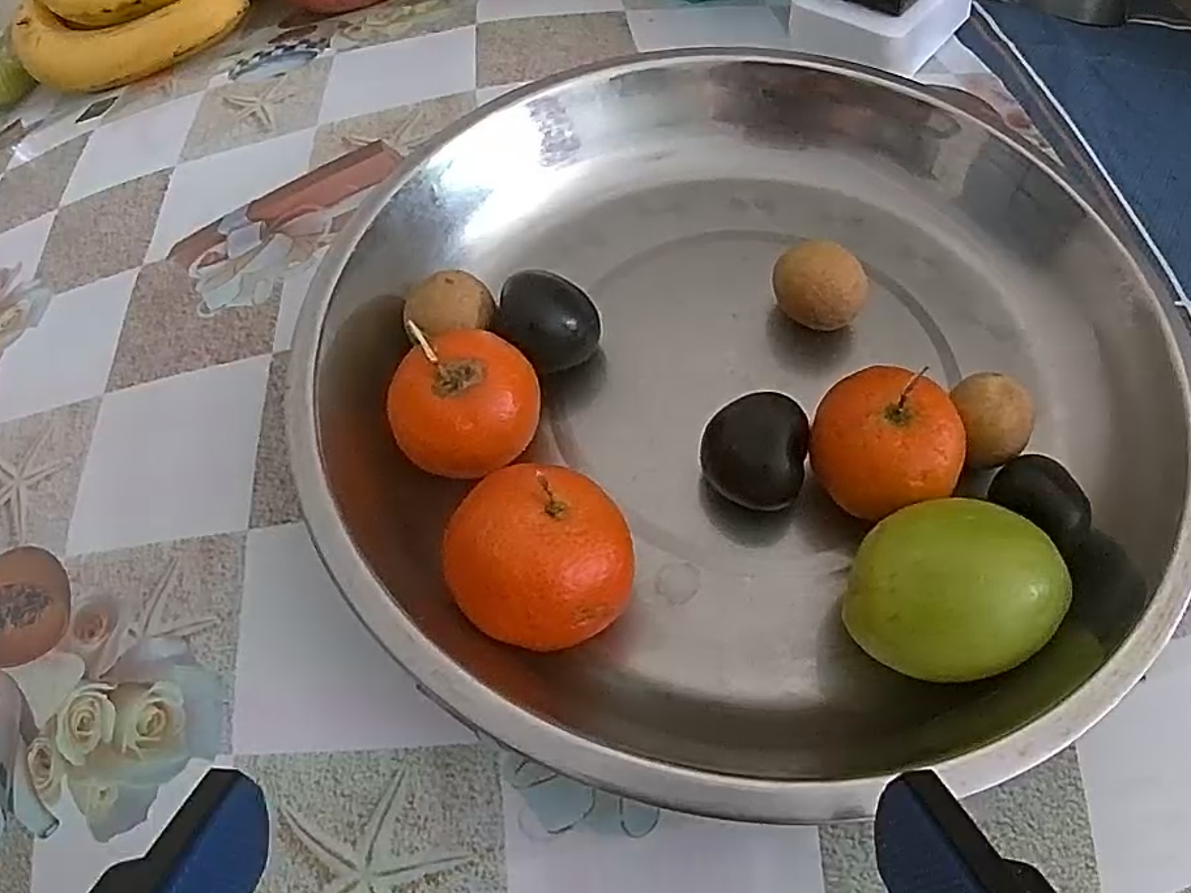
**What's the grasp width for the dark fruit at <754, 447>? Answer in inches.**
1.0 inches

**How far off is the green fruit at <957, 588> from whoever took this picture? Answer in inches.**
5.6 inches

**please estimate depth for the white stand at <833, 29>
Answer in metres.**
0.246 metres

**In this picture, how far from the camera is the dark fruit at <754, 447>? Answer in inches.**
6.9 inches

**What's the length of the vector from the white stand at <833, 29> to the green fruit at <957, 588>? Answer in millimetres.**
234 millimetres

